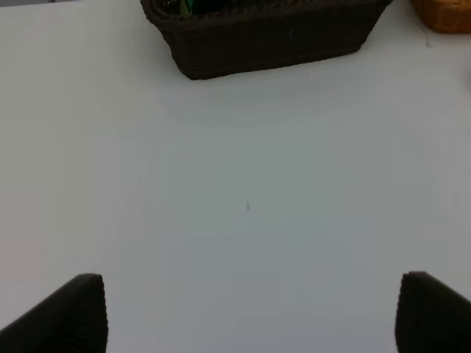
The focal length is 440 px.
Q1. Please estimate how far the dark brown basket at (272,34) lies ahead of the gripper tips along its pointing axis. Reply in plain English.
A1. About 17.0 inches along the axis.

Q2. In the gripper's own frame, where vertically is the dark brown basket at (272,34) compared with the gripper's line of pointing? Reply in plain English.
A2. About 1.1 inches up.

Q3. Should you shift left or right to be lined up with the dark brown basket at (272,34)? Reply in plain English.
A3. Right for the dark brown basket at (272,34).

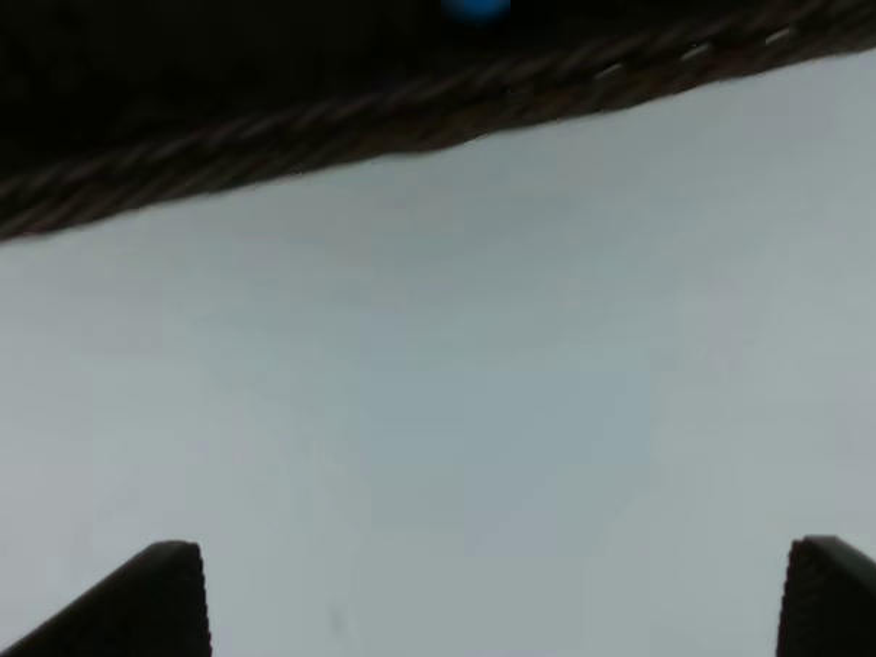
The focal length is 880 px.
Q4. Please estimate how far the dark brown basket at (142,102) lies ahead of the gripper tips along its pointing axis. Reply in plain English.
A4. About 7.4 inches along the axis.

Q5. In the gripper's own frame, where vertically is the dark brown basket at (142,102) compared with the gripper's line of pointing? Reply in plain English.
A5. About 1.5 inches up.

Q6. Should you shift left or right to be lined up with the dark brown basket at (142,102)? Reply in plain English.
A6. Left for the dark brown basket at (142,102).

